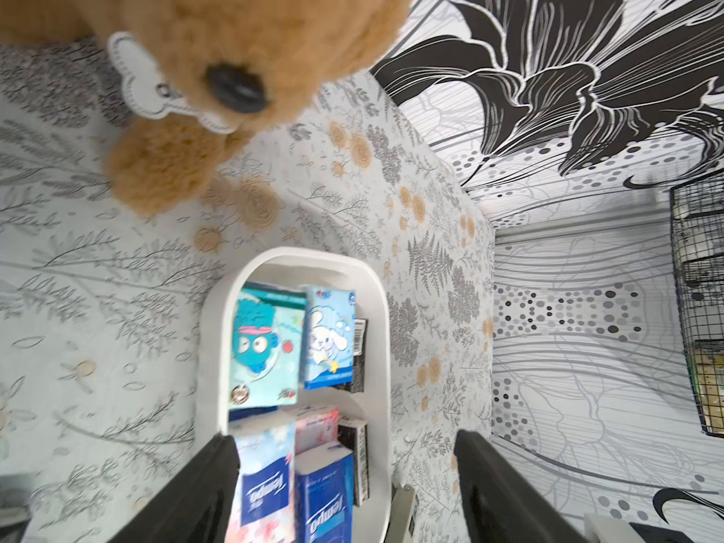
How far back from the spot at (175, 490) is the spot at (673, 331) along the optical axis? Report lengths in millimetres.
That's about 580 millimetres.

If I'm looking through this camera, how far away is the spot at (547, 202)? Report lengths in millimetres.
About 700 millimetres.

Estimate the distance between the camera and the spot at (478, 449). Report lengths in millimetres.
Estimated at 84 millimetres.

